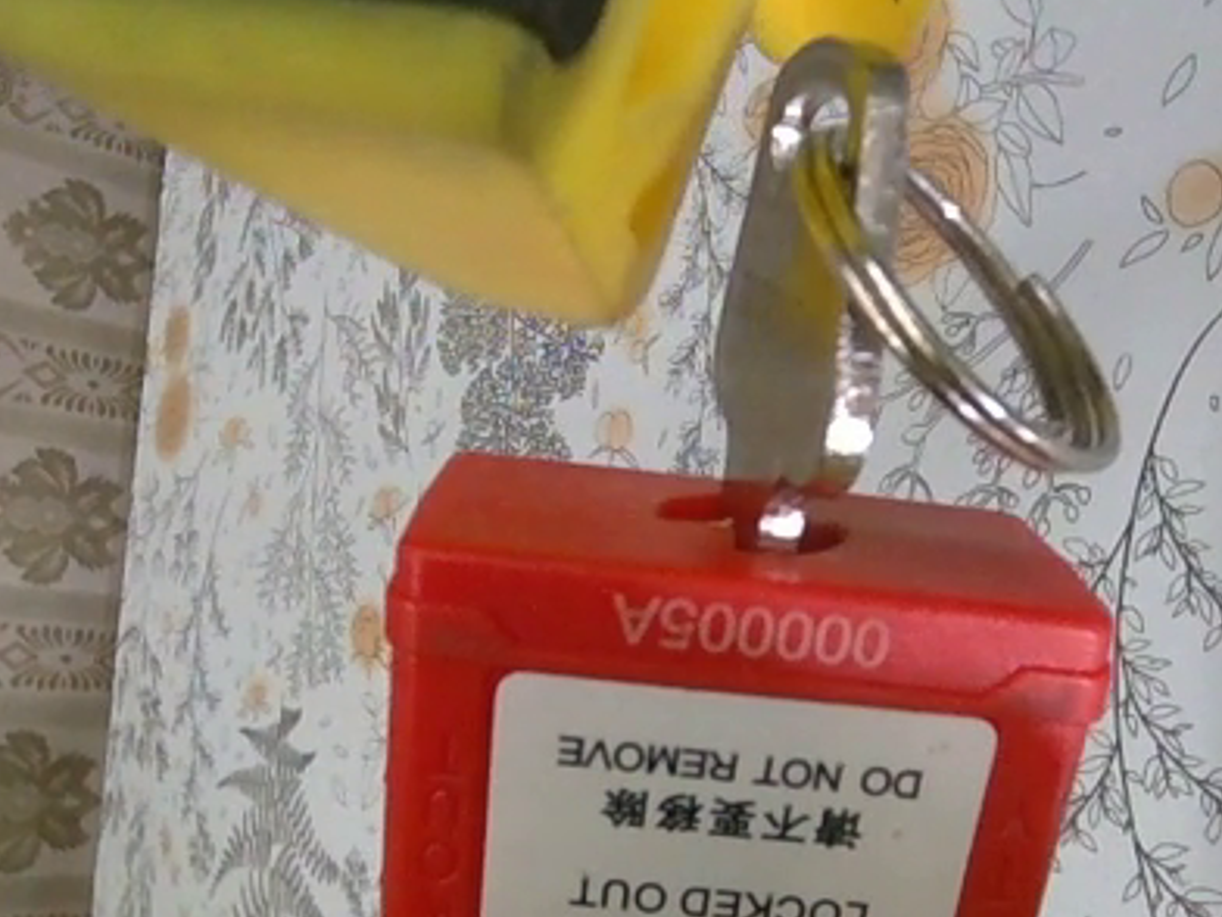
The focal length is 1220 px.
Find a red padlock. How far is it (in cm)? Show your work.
Location: (731, 803)
Edge pixels: (387, 824), (1038, 895)
Span in pixels = √((1038 - 387)² + (895 - 824)²) = 655 px
Real span ≈ 3.6 cm
Distance from the camera = focal length · real span / span in pixels = 1220 · 3.6 / 655 = 6.7 cm
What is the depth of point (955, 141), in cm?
27.2
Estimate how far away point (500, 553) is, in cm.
6.2
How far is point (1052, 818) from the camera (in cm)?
6.6
